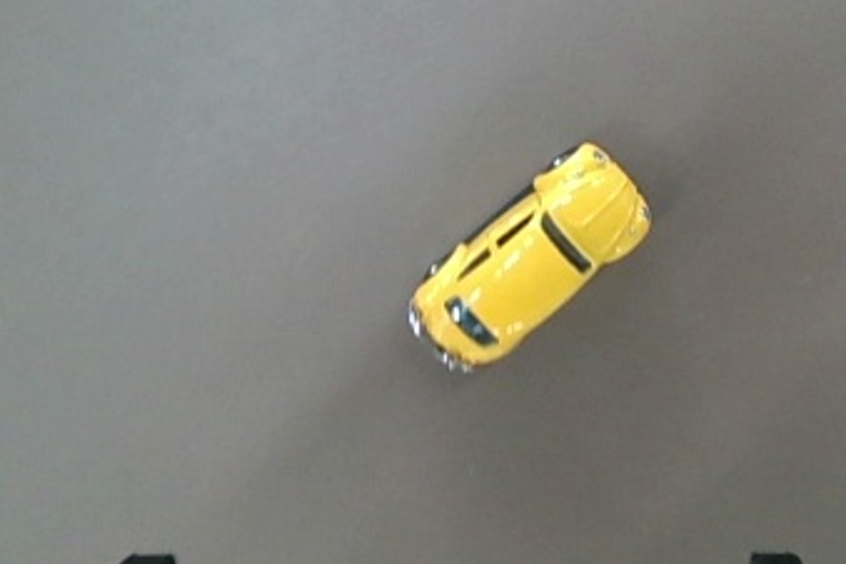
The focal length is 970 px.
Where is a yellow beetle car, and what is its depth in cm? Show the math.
Position in the image: (582, 213)
Edge pixels: (432, 345), (627, 174)
Size in pixels = √((627 - 432)² + (345 - 174)²) = 259 px
True size ≈ 10.8 cm
Depth = focal length × true size / size in pixels = 970 × 10.8 / 259 = 40.4 cm
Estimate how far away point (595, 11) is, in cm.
40.7
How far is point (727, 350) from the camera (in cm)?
43.7
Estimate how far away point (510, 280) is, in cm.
38.8
